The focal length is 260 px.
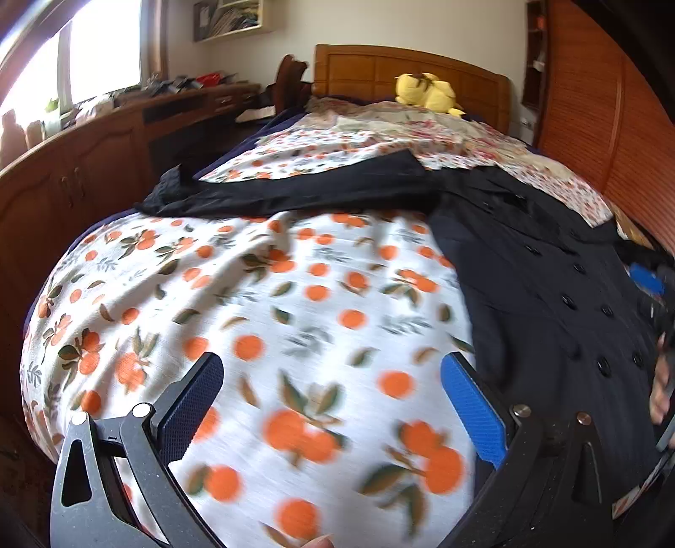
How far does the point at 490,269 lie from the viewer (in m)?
0.220

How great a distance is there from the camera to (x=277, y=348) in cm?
16.4

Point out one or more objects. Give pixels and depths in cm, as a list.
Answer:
- coat (549, 295): 20.5 cm
- bed (295, 295): 20.6 cm

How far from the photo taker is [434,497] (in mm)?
88

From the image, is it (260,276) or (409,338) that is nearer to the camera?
(409,338)

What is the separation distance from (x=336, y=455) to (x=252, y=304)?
0.127 m

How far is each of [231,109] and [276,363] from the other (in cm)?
161.3

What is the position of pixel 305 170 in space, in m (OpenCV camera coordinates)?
(-0.049, -0.208, 0.441)

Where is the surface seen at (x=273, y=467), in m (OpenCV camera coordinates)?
(-0.029, 0.090, 0.104)

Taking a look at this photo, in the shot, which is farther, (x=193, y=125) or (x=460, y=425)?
(x=193, y=125)

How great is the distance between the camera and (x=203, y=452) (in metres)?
0.105

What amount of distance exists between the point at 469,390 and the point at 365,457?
0.206ft

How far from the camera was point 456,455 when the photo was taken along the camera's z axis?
0.104 m

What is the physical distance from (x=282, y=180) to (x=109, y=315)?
299mm

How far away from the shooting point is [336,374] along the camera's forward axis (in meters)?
0.149

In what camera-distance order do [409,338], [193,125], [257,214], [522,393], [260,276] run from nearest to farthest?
[522,393] → [409,338] → [260,276] → [257,214] → [193,125]

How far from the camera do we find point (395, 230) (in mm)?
291

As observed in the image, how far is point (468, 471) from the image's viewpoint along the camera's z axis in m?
0.096
